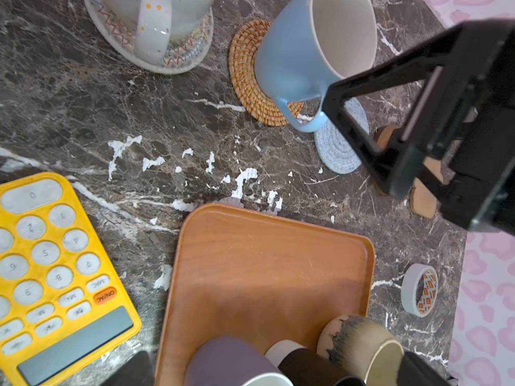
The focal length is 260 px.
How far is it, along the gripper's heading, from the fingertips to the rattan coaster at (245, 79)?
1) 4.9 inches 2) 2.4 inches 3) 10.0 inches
3
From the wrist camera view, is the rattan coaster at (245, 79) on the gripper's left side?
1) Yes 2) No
1
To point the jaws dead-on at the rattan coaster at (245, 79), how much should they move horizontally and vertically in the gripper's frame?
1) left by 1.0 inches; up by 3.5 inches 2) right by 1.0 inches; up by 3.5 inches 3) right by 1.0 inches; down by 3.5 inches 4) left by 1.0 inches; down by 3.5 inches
1
